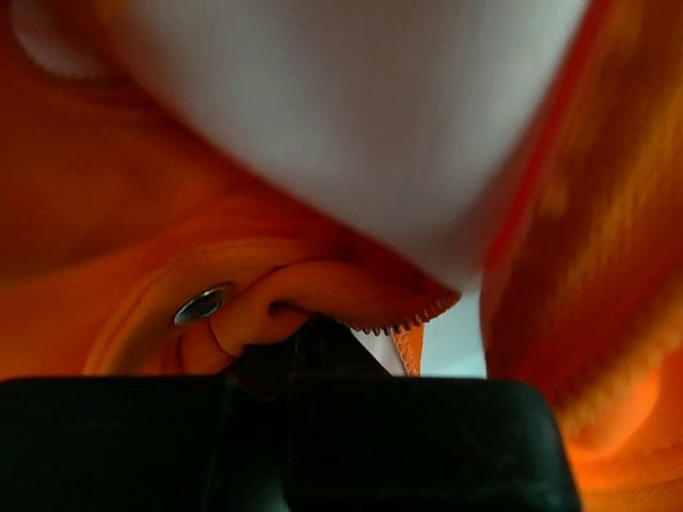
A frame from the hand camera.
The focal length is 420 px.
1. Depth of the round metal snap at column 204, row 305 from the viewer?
Close to 103 millimetres.
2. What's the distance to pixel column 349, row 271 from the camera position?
109 millimetres.
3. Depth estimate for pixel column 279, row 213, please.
That's 102 millimetres.
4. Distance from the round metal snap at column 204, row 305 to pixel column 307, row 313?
It comes to 26 millimetres.
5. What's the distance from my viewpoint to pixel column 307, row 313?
108 millimetres from the camera.
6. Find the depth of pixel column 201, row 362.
That's 107 millimetres.
